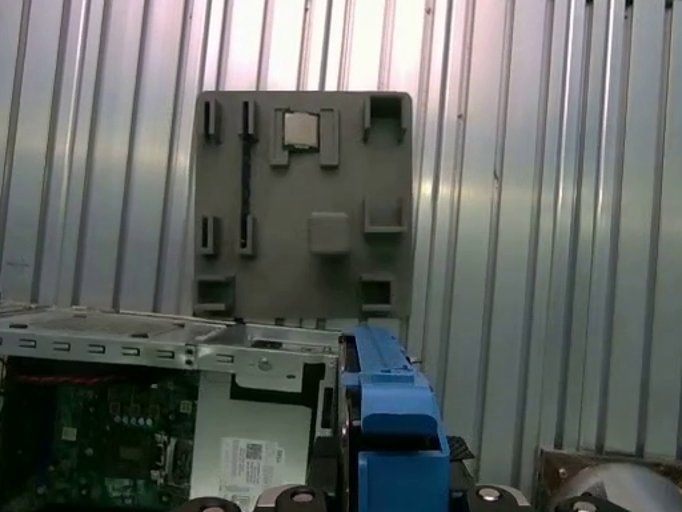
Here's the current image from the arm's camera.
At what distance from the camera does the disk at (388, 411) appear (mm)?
128

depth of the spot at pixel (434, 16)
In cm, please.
52.4

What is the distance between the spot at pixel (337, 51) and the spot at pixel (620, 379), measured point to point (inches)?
16.6

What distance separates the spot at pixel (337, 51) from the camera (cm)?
52.2

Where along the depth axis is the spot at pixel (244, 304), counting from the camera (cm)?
50.4

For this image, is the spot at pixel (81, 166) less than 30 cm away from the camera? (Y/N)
N

